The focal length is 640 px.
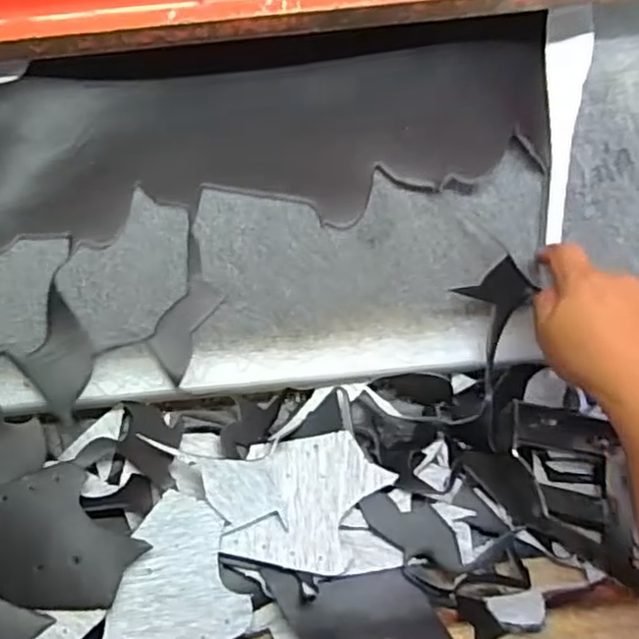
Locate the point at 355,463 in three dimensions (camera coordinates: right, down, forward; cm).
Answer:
(2.1, 10.9, 49.4)

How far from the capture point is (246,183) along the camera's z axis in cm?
55.0

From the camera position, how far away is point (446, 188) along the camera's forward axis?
58.0 cm

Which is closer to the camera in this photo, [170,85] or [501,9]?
[170,85]

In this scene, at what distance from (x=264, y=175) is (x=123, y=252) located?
0.453ft

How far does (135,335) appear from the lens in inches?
19.03

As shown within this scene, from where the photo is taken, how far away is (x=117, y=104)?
1.727 feet

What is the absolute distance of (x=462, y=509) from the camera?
499mm

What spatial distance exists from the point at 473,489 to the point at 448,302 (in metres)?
0.145

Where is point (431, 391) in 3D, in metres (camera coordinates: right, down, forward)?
(0.081, 0.060, 0.547)

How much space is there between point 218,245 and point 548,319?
247mm

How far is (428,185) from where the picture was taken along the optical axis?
0.578 meters

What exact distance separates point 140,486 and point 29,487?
0.081 metres

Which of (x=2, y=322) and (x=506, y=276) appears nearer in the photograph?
(x=2, y=322)

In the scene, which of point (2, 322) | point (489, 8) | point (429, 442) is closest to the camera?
point (2, 322)

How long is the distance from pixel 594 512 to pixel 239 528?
254 mm

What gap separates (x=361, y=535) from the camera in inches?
18.71

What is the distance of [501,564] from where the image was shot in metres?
0.492

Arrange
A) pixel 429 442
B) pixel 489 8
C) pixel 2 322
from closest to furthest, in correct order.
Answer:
pixel 2 322, pixel 429 442, pixel 489 8

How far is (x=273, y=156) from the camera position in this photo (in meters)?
0.557

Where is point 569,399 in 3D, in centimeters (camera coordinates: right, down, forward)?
(18.0, 6.4, 54.6)

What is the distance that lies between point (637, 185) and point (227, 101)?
0.356 m

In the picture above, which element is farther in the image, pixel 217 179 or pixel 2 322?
pixel 217 179
